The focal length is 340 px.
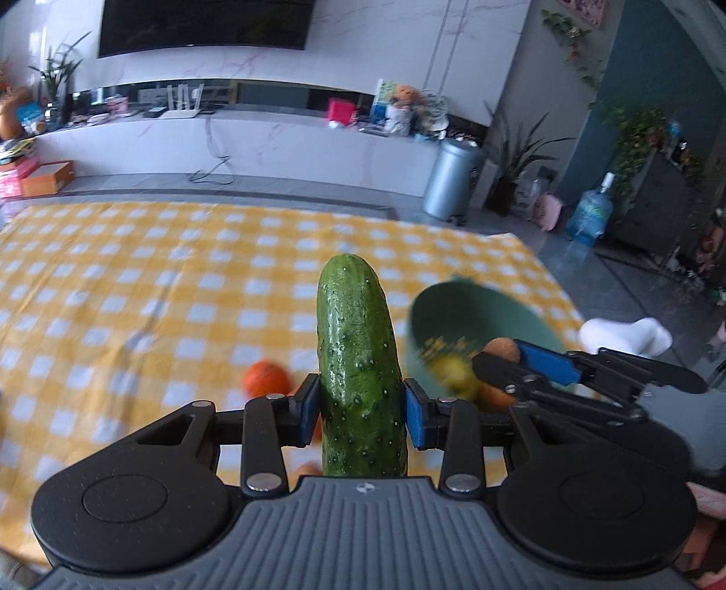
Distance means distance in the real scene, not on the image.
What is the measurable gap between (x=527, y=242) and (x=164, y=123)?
2.081 meters

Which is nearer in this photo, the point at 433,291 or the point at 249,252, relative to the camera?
the point at 433,291

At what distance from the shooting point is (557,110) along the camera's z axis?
1.740 m

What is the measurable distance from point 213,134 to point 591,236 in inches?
99.45

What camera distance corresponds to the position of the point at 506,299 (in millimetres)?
387

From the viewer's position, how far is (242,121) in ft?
4.627

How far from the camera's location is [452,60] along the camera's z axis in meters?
1.514

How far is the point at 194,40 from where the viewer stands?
3.824 ft

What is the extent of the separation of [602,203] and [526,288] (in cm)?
201.6

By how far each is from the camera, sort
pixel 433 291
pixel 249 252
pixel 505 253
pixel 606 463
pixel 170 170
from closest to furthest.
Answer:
pixel 606 463 → pixel 433 291 → pixel 249 252 → pixel 505 253 → pixel 170 170

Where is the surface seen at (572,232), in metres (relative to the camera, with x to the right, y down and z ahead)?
(1.534, -0.529, 2.126)

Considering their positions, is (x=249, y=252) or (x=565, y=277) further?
(x=565, y=277)

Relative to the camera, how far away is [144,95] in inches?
53.38

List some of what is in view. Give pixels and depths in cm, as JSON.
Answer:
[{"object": "yellow checked tablecloth", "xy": [136, 295], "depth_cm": 35.4}, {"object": "green cucumber", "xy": [356, 354], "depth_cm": 13.7}]

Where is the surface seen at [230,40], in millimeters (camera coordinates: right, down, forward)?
(-684, -1333, 1221)

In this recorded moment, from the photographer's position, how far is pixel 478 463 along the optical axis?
0.066 metres

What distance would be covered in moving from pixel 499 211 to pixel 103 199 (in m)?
2.246

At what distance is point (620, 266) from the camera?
204.9 cm
